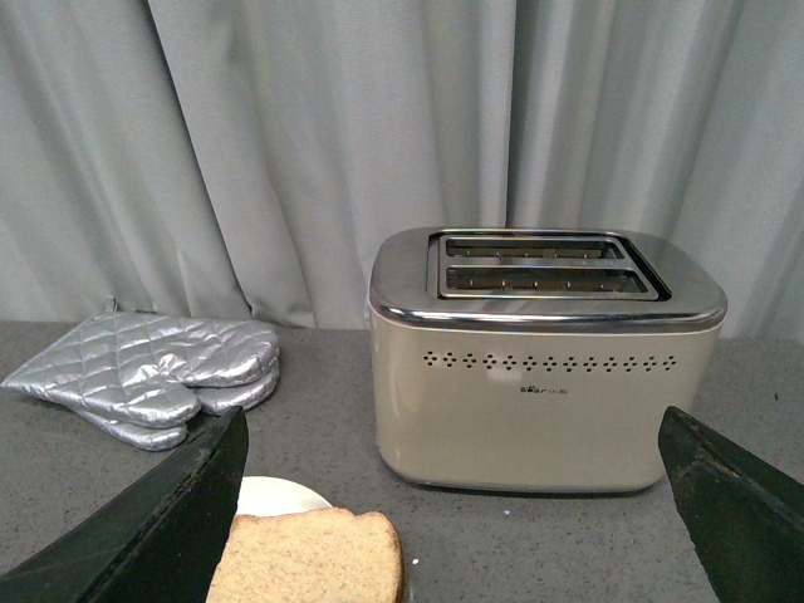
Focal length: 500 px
For the bread versus the beige toaster in the camera frame, the vertical direction is down.
In image coordinates, the bread lies on the following side of the gripper: left.
If the bread were picked up and set down at the beige toaster, it would have traveled across the image to the right.
